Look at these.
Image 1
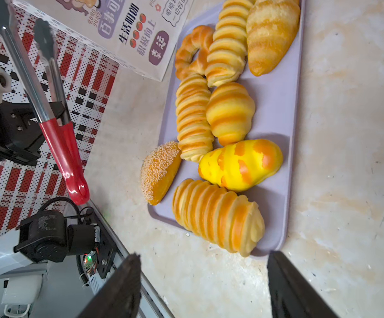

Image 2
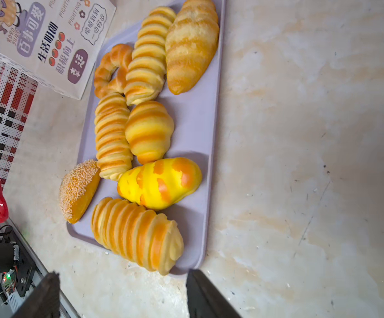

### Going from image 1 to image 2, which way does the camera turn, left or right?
Right.

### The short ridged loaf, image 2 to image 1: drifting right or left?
Right.

